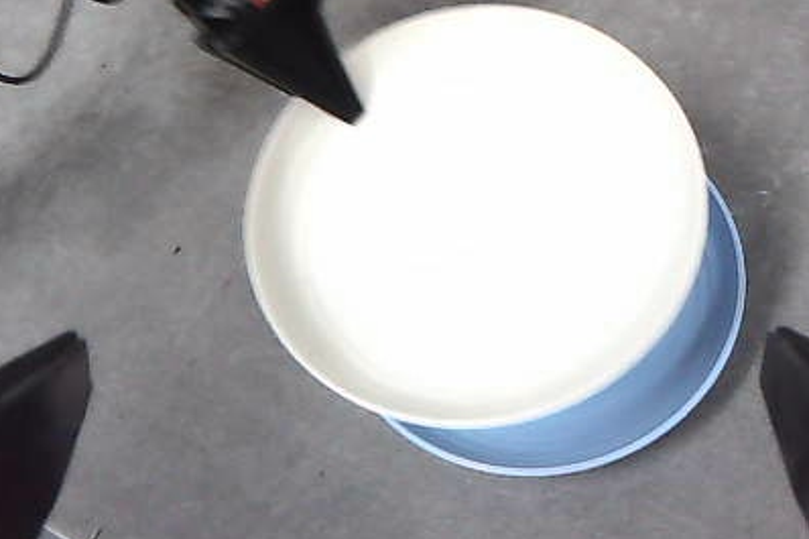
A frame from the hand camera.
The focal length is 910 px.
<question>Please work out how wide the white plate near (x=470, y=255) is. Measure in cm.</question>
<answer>roughly 18.3cm</answer>
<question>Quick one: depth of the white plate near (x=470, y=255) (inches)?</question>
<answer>roughly 15.3in</answer>
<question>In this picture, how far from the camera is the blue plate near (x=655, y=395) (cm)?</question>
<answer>roughly 40.3cm</answer>
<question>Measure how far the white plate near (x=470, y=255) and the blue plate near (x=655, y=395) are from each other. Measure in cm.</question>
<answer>roughly 10.4cm</answer>
